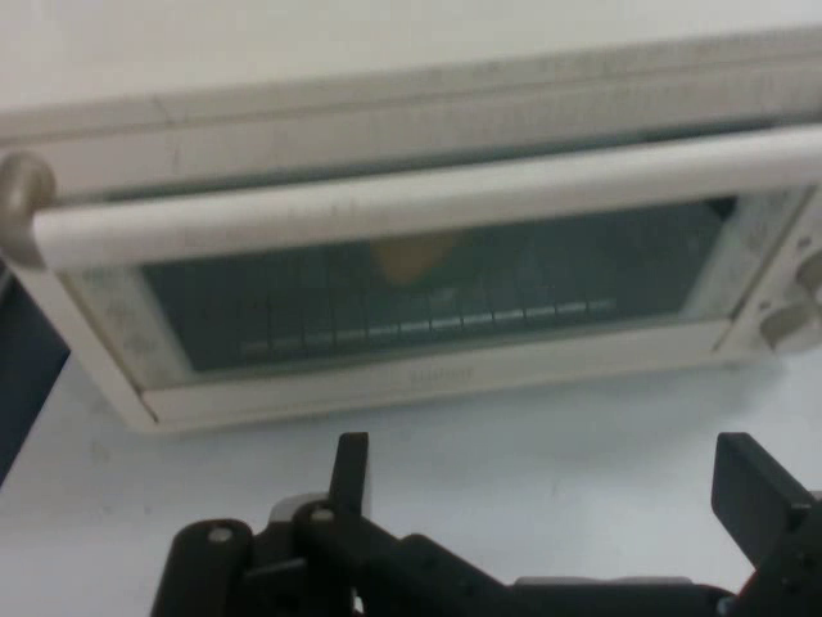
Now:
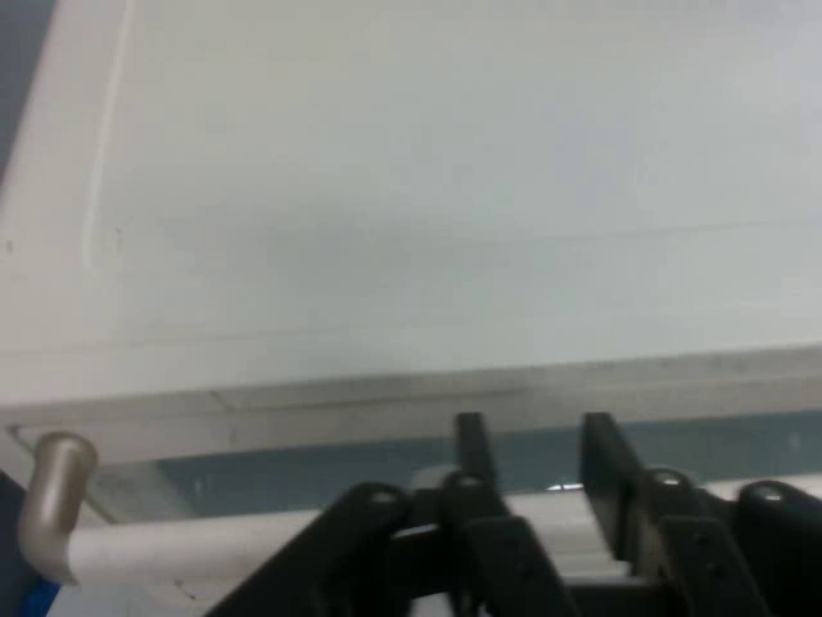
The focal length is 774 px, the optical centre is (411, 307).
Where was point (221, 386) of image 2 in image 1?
[160, 96]
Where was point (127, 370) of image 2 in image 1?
[75, 89]
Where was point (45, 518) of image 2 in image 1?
[10, 206]
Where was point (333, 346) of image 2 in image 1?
[258, 61]
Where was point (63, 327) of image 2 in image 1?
[16, 62]
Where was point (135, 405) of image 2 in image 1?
[84, 120]
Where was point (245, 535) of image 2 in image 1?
[190, 210]
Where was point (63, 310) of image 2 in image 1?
[15, 51]
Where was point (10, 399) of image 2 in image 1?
out of view
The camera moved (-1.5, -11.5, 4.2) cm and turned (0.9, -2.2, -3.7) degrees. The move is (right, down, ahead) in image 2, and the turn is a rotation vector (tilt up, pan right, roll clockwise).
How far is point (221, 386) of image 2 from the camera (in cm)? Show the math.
Match in image 1: (160, 96)
Lens distortion: small
Without the rotation = (160, 96) rotated by (-0.9, 2.2, 3.7) degrees = (207, 97)
Parallax in y = 97 - 386 = -289 px
Pixels from centre = 97 - 307 = -210 px
Depth = (focal length * move down - pixels from centre * move ahead) / parallax = (774 * (-11.5) - (-210) * 4.2) / (-289) = (-8901 - (-882)) / (-289) = -8019 / (-289) = 27.7 cm
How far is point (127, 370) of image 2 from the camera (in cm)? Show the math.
Match in image 1: (75, 89)
Lens distortion: small
Without the rotation = (75, 89) rotated by (-0.9, 2.2, 3.7) degrees = (125, 85)
Parallax in y = 85 - 370 = -285 px
Pixels from centre = 85 - 307 = -222 px
Depth = (focal length * move down - pixels from centre * move ahead) / parallax = (774 * (-11.5) - (-222) * 4.2) / (-285) = (-8901 - (-932.4)) / (-285) = -7968.6 / (-285) = 28.0 cm
